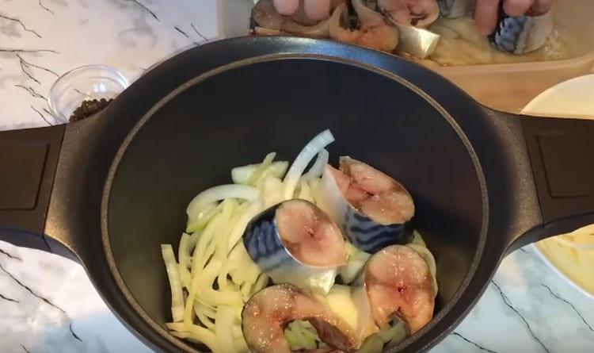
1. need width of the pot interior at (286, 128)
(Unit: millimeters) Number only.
235
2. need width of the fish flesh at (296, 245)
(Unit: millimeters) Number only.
57
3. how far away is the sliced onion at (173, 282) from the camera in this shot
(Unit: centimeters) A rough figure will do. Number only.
70
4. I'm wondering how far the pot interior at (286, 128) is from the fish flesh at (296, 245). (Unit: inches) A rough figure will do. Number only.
4
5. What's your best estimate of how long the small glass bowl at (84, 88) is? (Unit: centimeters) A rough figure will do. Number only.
7
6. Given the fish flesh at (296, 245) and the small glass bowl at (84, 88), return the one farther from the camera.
small glass bowl
